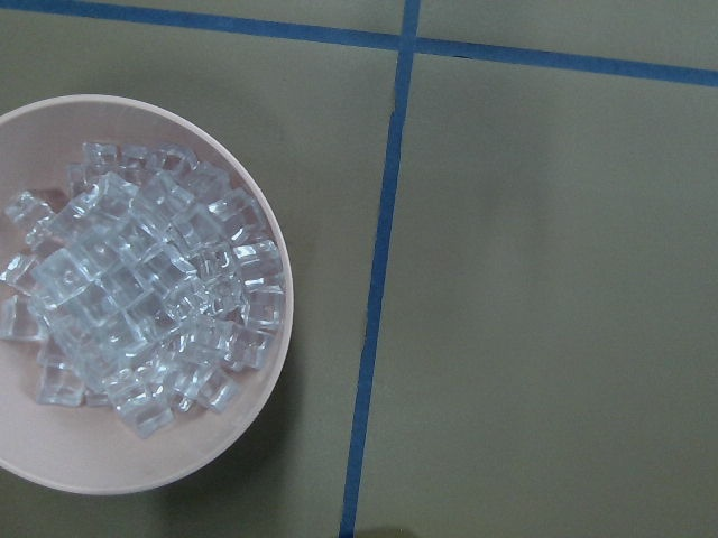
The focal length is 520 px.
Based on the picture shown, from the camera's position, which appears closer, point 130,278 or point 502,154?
point 130,278

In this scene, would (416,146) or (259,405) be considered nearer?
(259,405)

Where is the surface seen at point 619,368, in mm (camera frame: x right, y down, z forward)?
(177, 69, 353)

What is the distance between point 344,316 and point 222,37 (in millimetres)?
204

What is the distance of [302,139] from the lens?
0.349 m

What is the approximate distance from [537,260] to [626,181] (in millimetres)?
78

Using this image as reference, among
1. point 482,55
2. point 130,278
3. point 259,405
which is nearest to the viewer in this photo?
point 259,405

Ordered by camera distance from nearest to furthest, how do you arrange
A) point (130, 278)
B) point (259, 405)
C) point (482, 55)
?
point (259, 405)
point (130, 278)
point (482, 55)

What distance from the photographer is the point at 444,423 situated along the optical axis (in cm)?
35.8

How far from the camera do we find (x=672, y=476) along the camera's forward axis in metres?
0.357

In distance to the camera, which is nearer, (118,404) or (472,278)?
(118,404)

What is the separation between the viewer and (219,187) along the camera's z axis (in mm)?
294

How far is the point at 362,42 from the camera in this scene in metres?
0.344

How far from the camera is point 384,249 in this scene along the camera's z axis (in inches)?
13.85

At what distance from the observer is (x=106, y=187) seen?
0.982ft

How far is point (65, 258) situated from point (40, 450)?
0.353 ft

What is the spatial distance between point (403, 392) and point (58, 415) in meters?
0.216

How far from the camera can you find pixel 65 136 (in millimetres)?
285

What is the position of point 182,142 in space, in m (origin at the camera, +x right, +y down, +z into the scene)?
(-0.098, -0.069, 0.287)

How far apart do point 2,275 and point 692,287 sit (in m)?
0.442

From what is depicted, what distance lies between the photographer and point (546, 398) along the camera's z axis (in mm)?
356

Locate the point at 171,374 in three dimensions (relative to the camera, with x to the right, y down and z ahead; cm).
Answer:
(-11.1, 6.3, 30.5)

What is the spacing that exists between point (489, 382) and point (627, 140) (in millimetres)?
186
